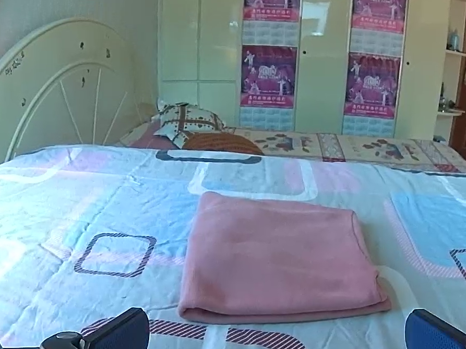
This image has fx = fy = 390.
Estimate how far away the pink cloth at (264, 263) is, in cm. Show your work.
Real span ≈ 24.3 cm
Endpoints: (185, 254), (378, 276)
Span in the image = √((378 − 185)² + (276 − 254)²) = 194 px
Depth = focal length × real span ÷ span in the image = 390 × 24.3 ÷ 194 = 48.9 cm
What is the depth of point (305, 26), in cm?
249.9
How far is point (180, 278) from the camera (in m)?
0.50
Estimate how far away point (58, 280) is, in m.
0.46
